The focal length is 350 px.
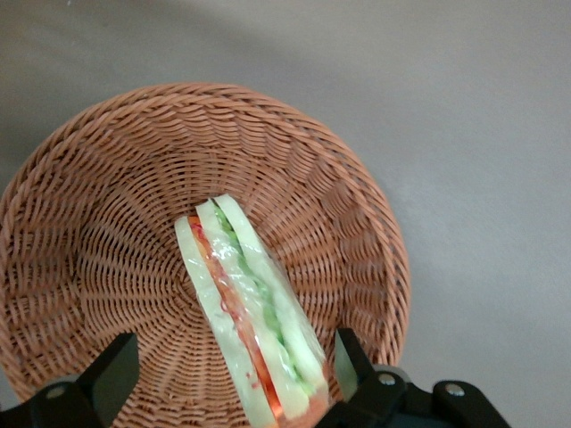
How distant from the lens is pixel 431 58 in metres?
0.274

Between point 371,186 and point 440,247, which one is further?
point 440,247

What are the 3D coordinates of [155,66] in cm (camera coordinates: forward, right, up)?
(27.3, -10.5, 12.1)

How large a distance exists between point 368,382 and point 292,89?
22.9 centimetres

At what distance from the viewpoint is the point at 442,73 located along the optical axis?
27.5 cm

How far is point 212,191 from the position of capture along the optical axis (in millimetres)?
270

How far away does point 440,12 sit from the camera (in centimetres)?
27.1

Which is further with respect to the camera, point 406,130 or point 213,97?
point 406,130

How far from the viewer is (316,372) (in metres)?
0.177

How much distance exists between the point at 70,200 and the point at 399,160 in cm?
25.6

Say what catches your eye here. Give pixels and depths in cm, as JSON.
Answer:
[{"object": "sandwich", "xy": [254, 325], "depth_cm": 18.7}]

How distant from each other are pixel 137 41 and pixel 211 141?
10.2 cm

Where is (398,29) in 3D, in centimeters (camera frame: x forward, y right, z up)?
(27.1, 8.7, 14.9)

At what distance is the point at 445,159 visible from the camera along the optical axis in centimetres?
28.2

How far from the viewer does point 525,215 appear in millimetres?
287

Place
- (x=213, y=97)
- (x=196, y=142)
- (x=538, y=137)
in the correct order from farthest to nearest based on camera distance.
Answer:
(x=538, y=137), (x=196, y=142), (x=213, y=97)

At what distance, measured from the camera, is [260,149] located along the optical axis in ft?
0.842

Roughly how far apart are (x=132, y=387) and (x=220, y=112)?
0.546 ft
